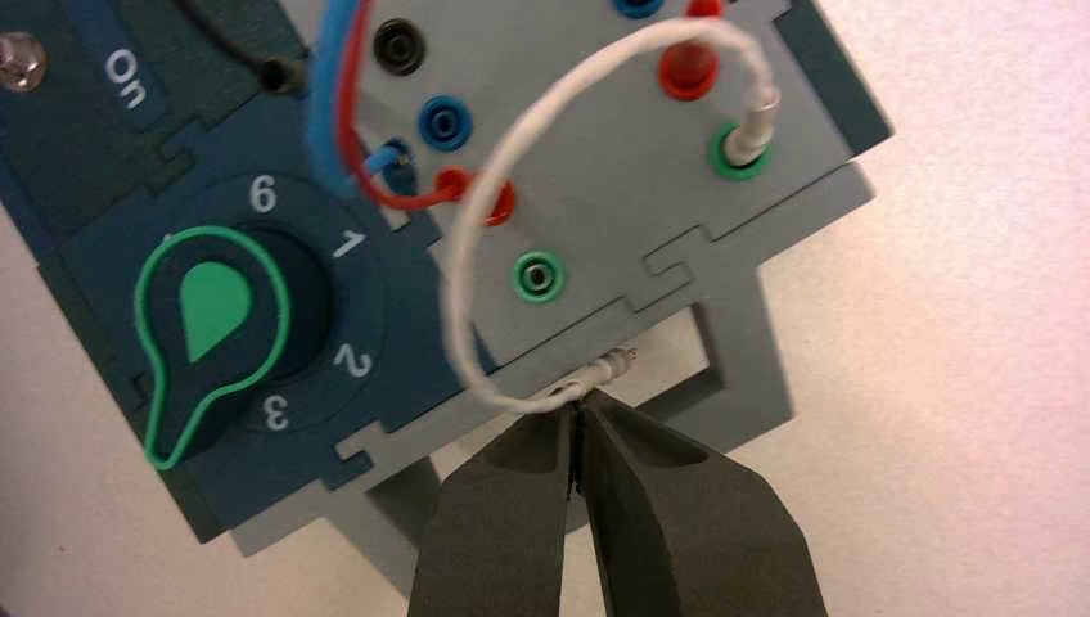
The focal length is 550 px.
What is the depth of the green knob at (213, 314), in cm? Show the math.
True size ≈ 5.3 cm
Edges: (207, 227), (222, 424)
Size in the image = √((222 - 207)² + (424 - 227)²) = 198 px
Distance = focal length · true size / size in the image = 550 · 5.3 / 198 = 14.7 cm
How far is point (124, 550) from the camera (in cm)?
27.5
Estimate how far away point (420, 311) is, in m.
0.149
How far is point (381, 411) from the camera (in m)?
0.153
